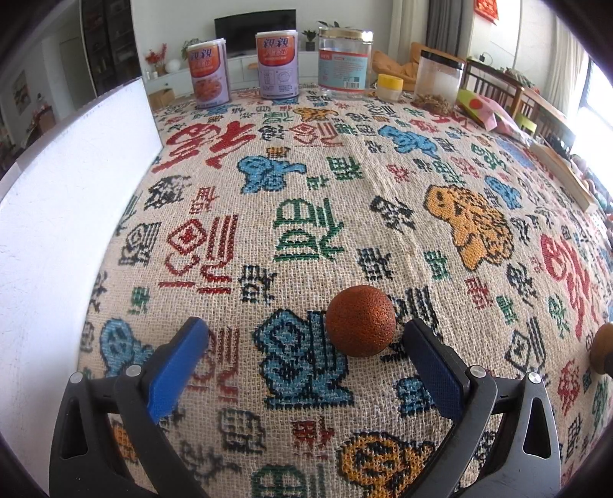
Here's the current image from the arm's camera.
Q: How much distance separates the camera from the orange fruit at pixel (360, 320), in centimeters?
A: 9.2
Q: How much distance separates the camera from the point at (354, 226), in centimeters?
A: 15.3
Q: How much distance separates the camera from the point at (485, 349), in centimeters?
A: 9.8
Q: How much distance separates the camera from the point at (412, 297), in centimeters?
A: 12.1
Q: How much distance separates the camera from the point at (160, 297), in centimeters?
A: 12.1
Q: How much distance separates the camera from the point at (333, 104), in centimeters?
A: 30.6
